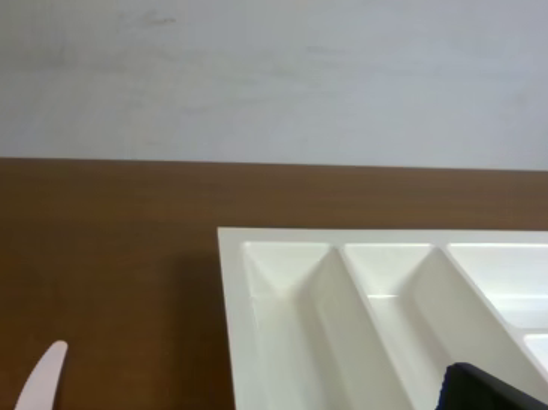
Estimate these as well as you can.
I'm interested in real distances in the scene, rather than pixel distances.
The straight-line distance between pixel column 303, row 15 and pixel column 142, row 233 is 31 cm.
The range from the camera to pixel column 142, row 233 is 45 cm.
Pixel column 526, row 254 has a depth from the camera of 42 cm.
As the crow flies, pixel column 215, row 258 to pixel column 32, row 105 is 31 cm.
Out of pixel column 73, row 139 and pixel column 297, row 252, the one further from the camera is pixel column 73, row 139.
